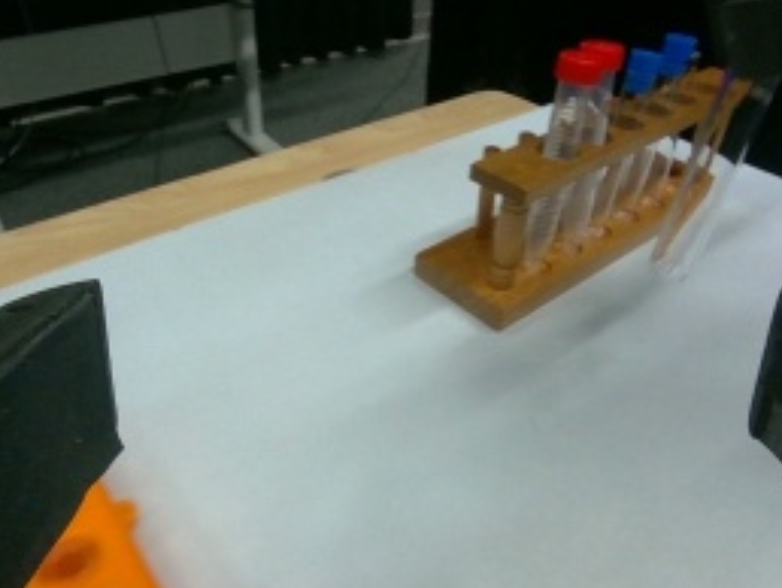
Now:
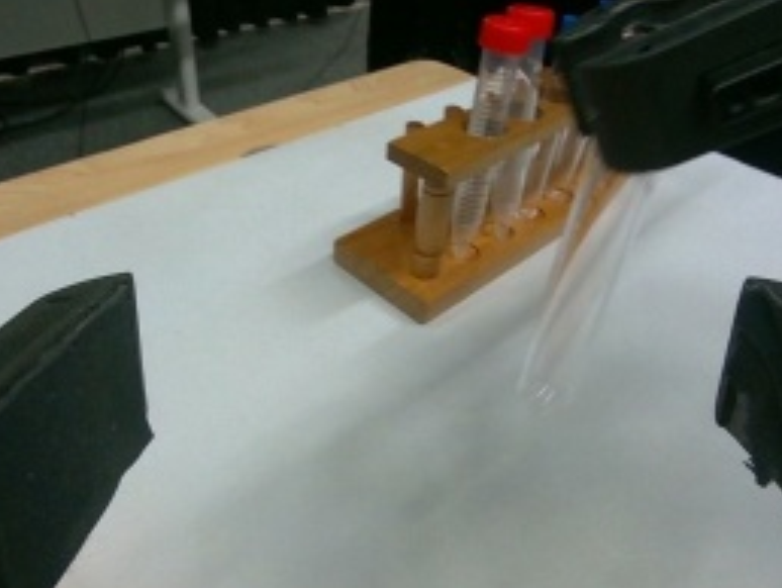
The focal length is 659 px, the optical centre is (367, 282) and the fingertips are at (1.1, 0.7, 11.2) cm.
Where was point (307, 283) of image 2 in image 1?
[389, 294]
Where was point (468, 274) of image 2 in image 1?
[540, 286]
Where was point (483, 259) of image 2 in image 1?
[554, 273]
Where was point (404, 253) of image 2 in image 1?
[482, 265]
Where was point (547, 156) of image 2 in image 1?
[614, 179]
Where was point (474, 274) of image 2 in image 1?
[546, 286]
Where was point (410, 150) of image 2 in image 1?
[491, 170]
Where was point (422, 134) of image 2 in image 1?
[501, 157]
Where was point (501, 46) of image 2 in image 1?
[575, 78]
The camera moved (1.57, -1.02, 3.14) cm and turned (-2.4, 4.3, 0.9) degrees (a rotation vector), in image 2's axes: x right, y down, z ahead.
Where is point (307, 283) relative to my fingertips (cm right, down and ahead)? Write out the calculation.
Match in image 1: (389, 294)
Lens distortion: small
With the camera's turn undone = (389, 294) rotated by (2.4, -4.3, -0.9) degrees = (339, 266)
Shift in x = 339 − 307 = 32 px
Pixels from centre = 339 − 367 = -28 px
Depth = (focal length × move right − pixels from centre × move ahead) ÷ shift = (659 × 1.57 − (-28) × 3.14) ÷ 32 = (1034.63 − (-87.92)) ÷ 32 = 1122.55 ÷ 32 = 35.1 cm
Right of the camera = (x − centre x) × depth ÷ focal length = (307 − 367) × 35.1 ÷ 659 = -3.2 cm
Down from the camera = (y − centre y) × depth ÷ focal length = (283 − 282) × 35.1 ÷ 659 = 0.1 cm
From the fingertips = (right, down, depth) − fingertips = (-3.2, 0.1, 35.1) − (1.1, 0.7, 11.2) = (-4.3, -0.6, 23.9) cm
Between the fingers? no
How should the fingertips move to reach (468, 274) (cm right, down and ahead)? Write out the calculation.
Match in image 1: (540, 286)
Lens distortion: small
With the camera's turn undone = (540, 286) rotated by (2.4, -4.3, -0.9) degrees = (488, 256)
Shift in x = 488 − 468 = 20 px
Pixels from centre = 488 − 367 = 121 px
Depth = (focal length × move right − pixels from centre × move ahead) ÷ shift = (659 × 1.57 − 121 × 3.14) ÷ 20 = (1034.63 − 379.94) ÷ 20 = 654.69 ÷ 20 = 32.7 cm
Right of the camera = (x − centre x) × depth ÷ focal length = (468 − 367) × 32.7 ÷ 659 = 5.0 cm
Down from the camera = (y − centre y) × depth ÷ focal length = (274 − 282) × 32.7 ÷ 659 = -0.4 cm
From the fingertips = (right, down, depth) − fingertips = (5.0, -0.4, 32.7) − (1.1, 0.7, 11.2) = (3.9, -1.1, 21.5) cm
Between the fingers? no
